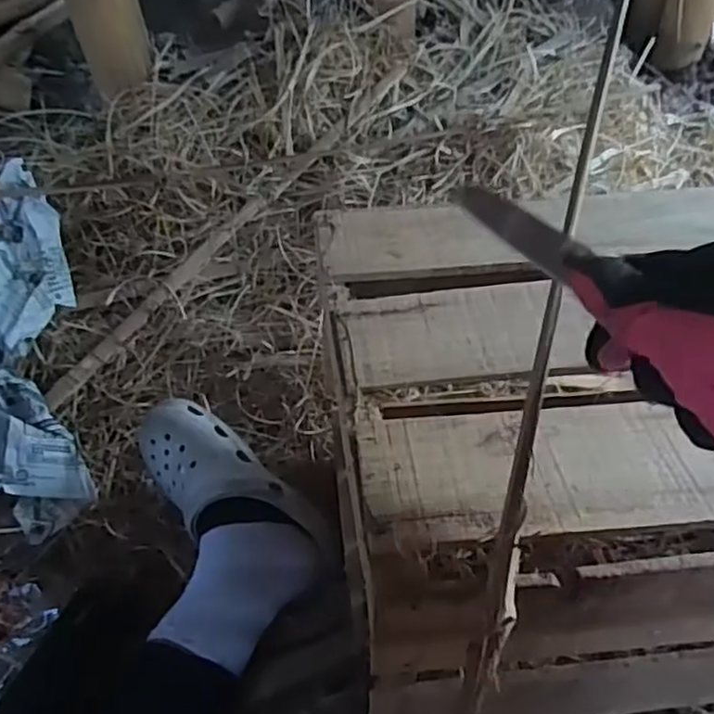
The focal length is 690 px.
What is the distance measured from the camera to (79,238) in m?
0.97

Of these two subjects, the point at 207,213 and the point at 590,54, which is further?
the point at 590,54

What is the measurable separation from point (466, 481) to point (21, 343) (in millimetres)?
621

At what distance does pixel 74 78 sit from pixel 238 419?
851 millimetres

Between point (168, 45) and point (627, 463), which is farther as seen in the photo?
point (168, 45)

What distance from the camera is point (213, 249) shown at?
94.8 centimetres

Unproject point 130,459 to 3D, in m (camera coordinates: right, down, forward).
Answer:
(-0.285, 0.131, 0.842)

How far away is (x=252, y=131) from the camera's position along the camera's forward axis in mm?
1028

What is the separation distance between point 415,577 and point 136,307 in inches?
26.65

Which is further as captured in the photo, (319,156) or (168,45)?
(168,45)

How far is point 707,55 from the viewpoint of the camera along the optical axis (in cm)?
130.1

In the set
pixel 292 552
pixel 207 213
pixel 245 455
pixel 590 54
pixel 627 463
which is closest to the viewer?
pixel 627 463

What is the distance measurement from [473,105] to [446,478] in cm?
84.1

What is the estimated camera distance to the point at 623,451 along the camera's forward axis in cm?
39.5

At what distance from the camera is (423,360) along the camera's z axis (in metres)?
0.45

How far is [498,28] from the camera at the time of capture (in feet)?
3.88

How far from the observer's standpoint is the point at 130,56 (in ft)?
3.48

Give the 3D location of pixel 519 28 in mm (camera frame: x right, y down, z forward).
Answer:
(263, -527, 1189)

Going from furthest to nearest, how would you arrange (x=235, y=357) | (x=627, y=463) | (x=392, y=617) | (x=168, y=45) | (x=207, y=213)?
(x=168, y=45)
(x=207, y=213)
(x=235, y=357)
(x=627, y=463)
(x=392, y=617)

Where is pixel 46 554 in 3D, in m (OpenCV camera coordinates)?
(-0.356, 0.228, 0.756)

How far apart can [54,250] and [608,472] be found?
30.27 inches

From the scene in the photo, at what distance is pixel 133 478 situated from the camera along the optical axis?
0.82 meters

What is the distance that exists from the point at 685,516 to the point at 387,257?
0.28 metres
